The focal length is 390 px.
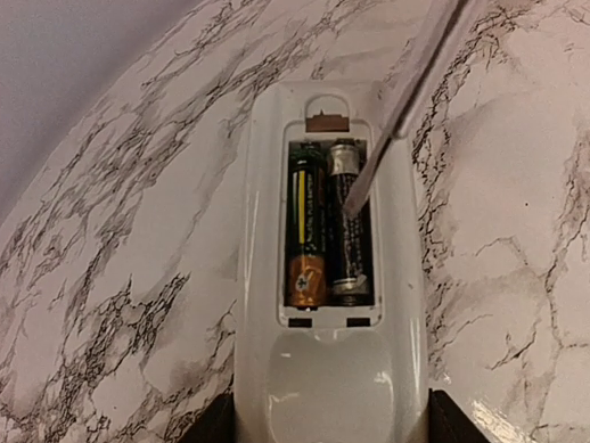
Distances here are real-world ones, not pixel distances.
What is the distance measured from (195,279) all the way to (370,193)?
179 mm

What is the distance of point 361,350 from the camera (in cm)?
8.4

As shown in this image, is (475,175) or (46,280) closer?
(475,175)

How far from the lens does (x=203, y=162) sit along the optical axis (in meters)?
0.298

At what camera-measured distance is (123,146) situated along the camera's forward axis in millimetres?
358

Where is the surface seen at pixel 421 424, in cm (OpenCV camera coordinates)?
(2.9, 4.8, 7.9)

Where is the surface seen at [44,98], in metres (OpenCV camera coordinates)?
(-0.328, -0.156, 0.413)

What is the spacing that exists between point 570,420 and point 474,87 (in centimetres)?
21.4

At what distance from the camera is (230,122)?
30.7cm

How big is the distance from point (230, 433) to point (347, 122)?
0.295 ft

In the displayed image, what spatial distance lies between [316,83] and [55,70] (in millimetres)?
455

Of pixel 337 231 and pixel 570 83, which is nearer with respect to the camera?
pixel 337 231

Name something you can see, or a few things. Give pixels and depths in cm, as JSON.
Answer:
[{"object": "remote control", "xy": [332, 377], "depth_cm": 8.2}]

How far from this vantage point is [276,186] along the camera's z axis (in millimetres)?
102

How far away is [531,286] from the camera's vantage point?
0.167m

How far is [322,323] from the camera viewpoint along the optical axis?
0.087 metres

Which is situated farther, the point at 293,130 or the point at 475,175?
the point at 475,175

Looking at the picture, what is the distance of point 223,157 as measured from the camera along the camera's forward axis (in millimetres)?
290
